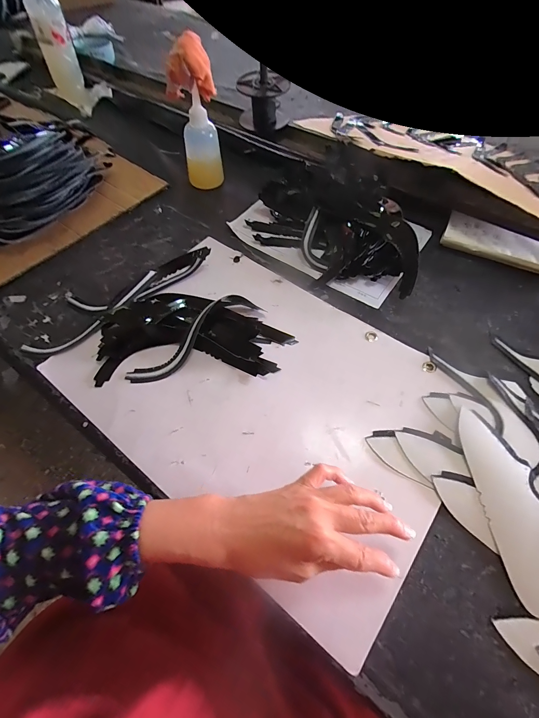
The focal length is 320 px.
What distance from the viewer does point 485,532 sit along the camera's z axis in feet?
0.995

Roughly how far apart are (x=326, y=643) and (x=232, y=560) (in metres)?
0.121

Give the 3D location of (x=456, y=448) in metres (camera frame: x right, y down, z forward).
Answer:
(0.198, 0.095, 0.341)

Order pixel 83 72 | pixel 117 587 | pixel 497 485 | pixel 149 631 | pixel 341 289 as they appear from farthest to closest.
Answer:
pixel 83 72 > pixel 341 289 > pixel 149 631 > pixel 497 485 > pixel 117 587

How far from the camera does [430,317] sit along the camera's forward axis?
44.6cm

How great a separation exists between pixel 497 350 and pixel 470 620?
0.300 m

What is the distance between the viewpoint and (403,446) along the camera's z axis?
0.349 m

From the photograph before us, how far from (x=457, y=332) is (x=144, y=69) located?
1135mm

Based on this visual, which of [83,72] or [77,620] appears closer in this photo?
[77,620]

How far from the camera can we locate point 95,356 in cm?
42.2

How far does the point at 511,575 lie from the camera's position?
287 mm

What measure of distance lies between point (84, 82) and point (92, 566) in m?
1.074

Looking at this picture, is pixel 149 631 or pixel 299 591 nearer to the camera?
pixel 299 591

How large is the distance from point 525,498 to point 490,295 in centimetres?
29.1

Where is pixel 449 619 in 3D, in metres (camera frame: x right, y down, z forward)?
(0.153, 0.222, 0.275)

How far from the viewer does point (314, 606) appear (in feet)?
0.928

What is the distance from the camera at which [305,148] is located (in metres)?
0.614

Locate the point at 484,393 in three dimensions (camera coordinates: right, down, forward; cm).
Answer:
(25.2, 4.0, 37.7)

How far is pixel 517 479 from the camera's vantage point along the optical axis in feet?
1.044

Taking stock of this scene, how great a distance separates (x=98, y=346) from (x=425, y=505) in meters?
0.425

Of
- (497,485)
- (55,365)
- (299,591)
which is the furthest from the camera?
(55,365)

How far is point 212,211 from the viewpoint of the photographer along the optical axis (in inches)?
22.94
